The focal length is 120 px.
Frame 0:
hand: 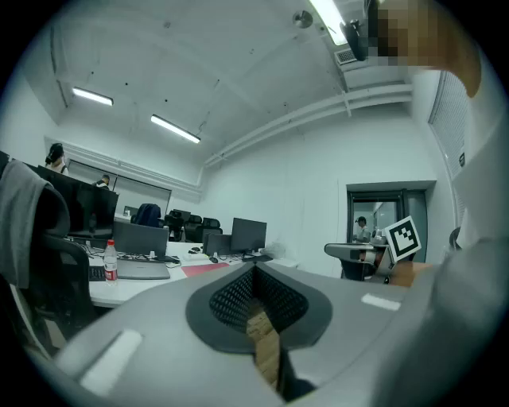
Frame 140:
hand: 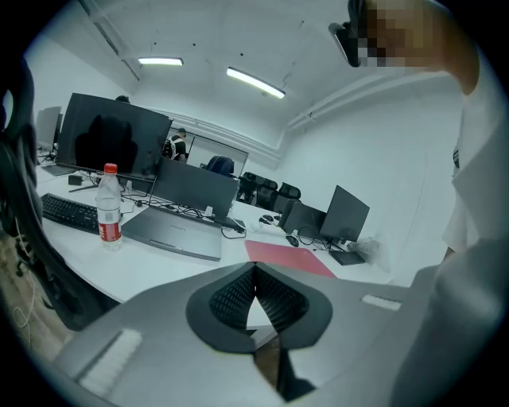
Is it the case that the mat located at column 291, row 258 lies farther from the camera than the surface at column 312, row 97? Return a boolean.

False

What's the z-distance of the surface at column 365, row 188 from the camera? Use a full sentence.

The distance from the camera to the surface at column 365, row 188 is 1.14 meters.

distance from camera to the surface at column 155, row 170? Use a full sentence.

From the viewpoint of this photo, the surface at column 155, row 170 is 0.50 meters away.

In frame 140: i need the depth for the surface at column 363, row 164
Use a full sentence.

The camera sees the surface at column 363, row 164 at a depth of 1.20 meters.

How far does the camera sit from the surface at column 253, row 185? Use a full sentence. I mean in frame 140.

The estimated depth of the surface at column 253, row 185 from the camera is 2.88 meters.

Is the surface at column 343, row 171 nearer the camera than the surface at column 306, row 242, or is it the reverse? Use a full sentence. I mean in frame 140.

Of the surface at column 343, row 171 and the surface at column 306, row 242, the shallower in depth is the surface at column 306, row 242.

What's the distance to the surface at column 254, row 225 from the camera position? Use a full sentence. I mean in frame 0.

From the look of it, the surface at column 254, row 225 is 1.49 meters from the camera.

